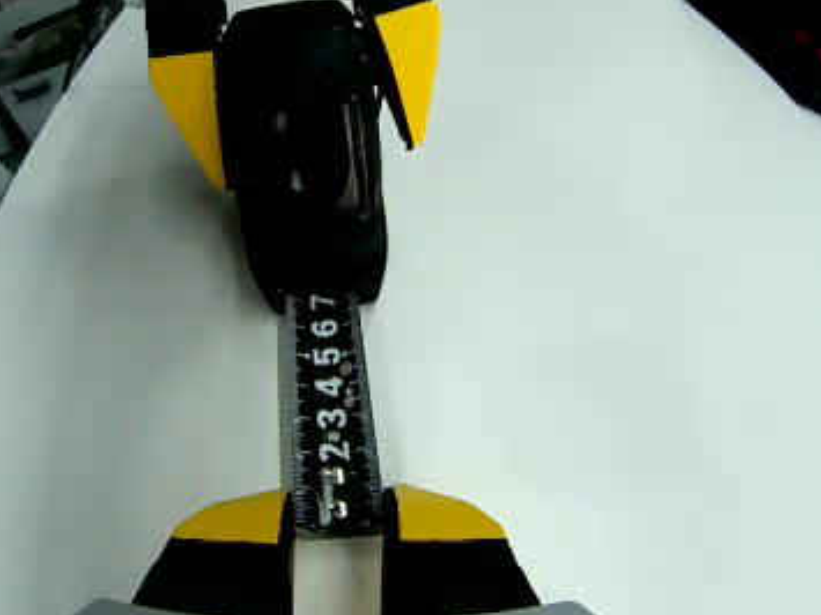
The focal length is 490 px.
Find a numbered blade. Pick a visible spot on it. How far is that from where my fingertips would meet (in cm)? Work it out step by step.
Where the fingertips would meet: at (354, 472), depth ≈ 12.5 cm
Numbered blade: at (329, 421), depth ≈ 12.9 cm
Ahead = object depth - fingertip depth = 12.9 - 12.5 = 0.4 cm
Right of the fingertips ≈ -0.7 cm
Down from the fingertips ≈ -1.4 cm
Total distance = √(ahead² + right² + down²) = √(0.4² + (-0.7)² + (-1.4)²) = 1.6 cm
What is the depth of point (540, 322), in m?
0.16
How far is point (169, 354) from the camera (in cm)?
16.4
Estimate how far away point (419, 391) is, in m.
0.15
